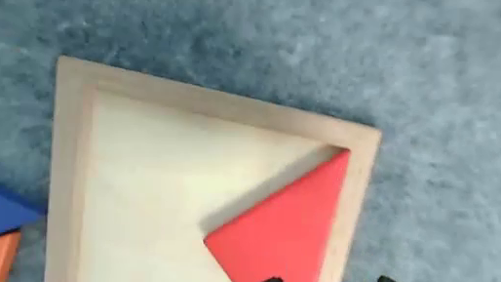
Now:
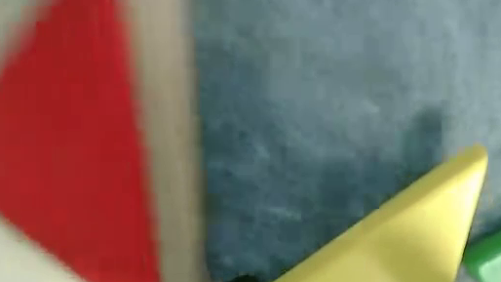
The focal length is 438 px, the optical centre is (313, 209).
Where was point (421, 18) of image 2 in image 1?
[478, 200]
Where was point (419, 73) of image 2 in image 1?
[473, 228]
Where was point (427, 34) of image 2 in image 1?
[480, 209]
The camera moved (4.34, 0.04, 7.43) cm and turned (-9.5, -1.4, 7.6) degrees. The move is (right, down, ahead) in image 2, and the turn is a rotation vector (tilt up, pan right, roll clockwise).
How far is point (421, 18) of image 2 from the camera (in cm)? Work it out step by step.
In image 1: (478, 200)
Lens distortion: small
With the camera's turn undone = (478, 200) rotated by (9.5, 1.4, -7.6) degrees = (486, 103)
Disparity in y = 103 - 18 = 85 px
Pixels from centre = 103 - 209 = -106 px
Depth = (focal length × move down - pixels from centre × move ahead) / disparity = (438 × 0.04 - (-106) × 7.43) / 85 = (17.52 - (-787.58)) / 85 = 805.1 / 85 = 9.5 cm
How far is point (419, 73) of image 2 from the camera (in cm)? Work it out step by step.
In image 1: (473, 228)
Lens distortion: small
With the camera's turn undone = (473, 228) rotated by (9.5, 1.4, -7.6) degrees = (483, 133)
Disparity in x = 483 - 419 = 64 px
Pixels from centre = 483 - 313 = 170 px
Depth = (focal length × move right - pixels from centre × move ahead) / disparity = (438 × 4.34 - 170 × 7.43) / 64 = (1900.92 - 1263.1) / 64 = 637.82 / 64 = 10.0 cm
